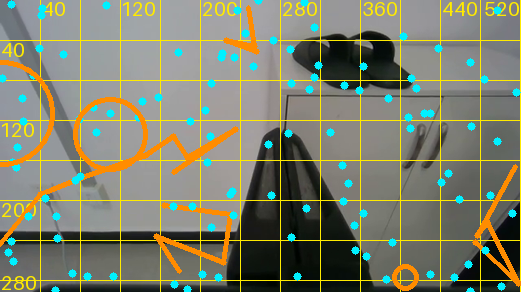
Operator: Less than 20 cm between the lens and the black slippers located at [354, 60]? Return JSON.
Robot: {"result": false}
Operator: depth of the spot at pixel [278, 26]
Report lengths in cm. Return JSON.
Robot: {"result_cm": 51.4}
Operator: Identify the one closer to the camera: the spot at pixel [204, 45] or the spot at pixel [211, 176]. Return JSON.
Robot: {"result": "spot at pixel [204, 45]"}
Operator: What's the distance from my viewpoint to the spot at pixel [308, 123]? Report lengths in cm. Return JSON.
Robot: {"result_cm": 35.8}
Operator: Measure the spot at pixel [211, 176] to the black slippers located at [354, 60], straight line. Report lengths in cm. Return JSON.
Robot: {"result_cm": 45.6}
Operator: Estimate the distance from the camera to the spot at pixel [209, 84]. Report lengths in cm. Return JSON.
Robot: {"result_cm": 56.7}
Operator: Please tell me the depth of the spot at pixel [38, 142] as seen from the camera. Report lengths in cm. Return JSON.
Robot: {"result_cm": 62.8}
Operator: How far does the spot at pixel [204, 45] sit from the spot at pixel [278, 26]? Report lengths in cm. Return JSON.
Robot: {"result_cm": 15.0}
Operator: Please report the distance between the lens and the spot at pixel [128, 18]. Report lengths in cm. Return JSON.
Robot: {"result_cm": 49.4}
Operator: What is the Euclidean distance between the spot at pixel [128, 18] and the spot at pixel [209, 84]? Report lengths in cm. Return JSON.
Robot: {"result_cm": 19.2}
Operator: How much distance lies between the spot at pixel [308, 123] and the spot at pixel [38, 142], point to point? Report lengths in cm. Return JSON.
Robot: {"result_cm": 65.5}
